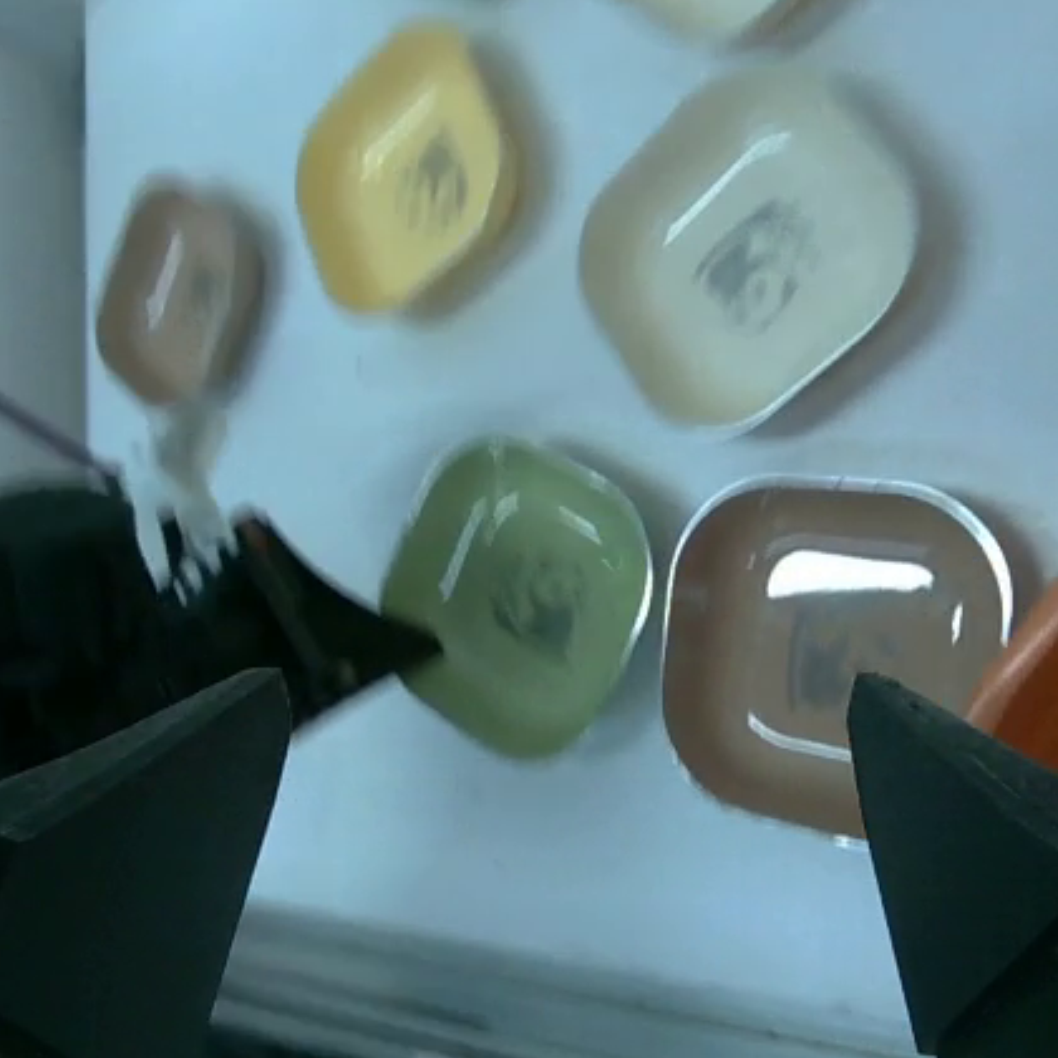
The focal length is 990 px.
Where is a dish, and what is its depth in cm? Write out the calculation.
Position in the image: (749, 243)
Opposite edges: (628, 365), (867, 126)
Apparent span = sqrt((867 - 628)**2 + (365 - 126)**2) = 338 px
Actual span ~ 15.0 cm
Depth = focal length * actual span / apparent span = 990 * 15.0 / 338 = 43.9 cm
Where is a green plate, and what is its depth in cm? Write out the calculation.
Position in the image: (525, 557)
Opposite edges: (456, 722), (578, 465)
Apparent span = sqrt((578 - 456)**2 + (722 - 465)**2) = 284 px
Actual span ~ 14.9 cm
Depth = focal length * actual span / apparent span = 990 * 14.9 / 284 = 51.9 cm
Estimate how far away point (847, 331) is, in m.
0.430
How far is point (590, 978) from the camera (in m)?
0.500
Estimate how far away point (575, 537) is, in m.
0.507
